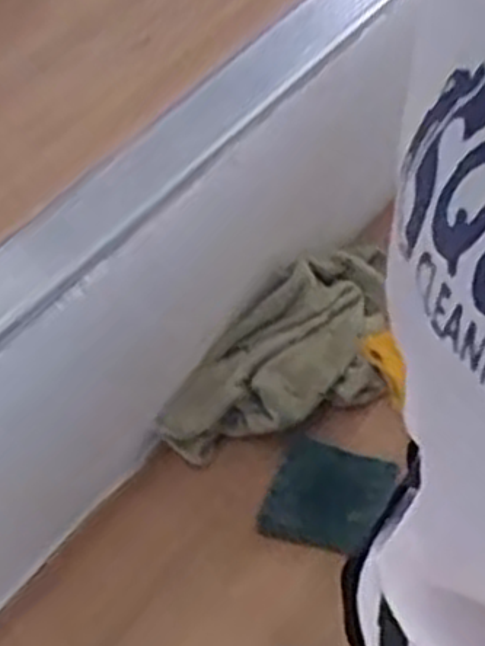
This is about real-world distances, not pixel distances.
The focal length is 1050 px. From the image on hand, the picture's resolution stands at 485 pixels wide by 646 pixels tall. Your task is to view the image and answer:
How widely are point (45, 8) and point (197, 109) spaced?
0.143m

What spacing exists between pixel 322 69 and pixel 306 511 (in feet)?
0.930

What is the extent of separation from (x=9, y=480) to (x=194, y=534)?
135 mm

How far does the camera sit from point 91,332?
602 millimetres

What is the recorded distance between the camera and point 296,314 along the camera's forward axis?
2.407ft

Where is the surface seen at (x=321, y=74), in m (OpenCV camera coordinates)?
(0.050, -0.158, 0.668)

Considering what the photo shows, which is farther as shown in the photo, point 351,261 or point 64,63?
point 351,261

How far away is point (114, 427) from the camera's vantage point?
2.229 ft

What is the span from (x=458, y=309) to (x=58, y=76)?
0.533m

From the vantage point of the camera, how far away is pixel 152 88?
2.131 ft

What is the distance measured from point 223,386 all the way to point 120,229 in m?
0.159

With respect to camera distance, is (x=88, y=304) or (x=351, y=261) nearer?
(x=88, y=304)

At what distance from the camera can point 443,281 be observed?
7.10 inches

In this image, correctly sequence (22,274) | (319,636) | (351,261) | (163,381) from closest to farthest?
(22,274) → (319,636) → (163,381) → (351,261)

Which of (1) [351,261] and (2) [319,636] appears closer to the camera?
(2) [319,636]

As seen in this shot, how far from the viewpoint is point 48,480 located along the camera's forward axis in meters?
0.648

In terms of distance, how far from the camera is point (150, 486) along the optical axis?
2.357ft

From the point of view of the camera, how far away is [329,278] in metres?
0.757

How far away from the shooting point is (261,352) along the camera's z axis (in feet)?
2.355

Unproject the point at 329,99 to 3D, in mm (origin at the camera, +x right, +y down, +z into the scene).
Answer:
(58, -149, 696)

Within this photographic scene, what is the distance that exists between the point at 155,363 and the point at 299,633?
0.191 metres

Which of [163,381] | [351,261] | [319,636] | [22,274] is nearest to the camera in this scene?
[22,274]

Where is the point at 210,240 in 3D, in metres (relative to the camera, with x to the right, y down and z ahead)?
(-0.020, -0.052, 0.668)
